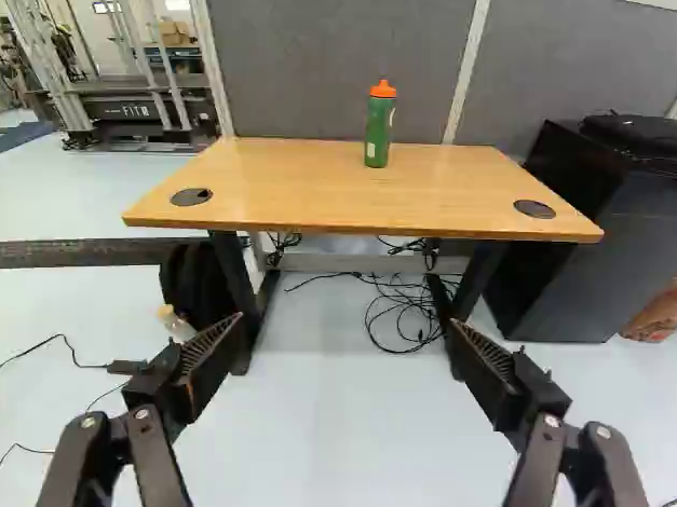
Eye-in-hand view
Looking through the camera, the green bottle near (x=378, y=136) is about 72.6 centimeters away.
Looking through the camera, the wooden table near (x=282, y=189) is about 65.8 centimeters away.
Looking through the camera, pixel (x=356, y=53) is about 85.3 centimeters away.
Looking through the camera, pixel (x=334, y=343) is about 101.5 centimeters away.
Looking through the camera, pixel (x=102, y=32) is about 487.8 centimeters away.
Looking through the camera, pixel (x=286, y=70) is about 89.0 centimeters away.
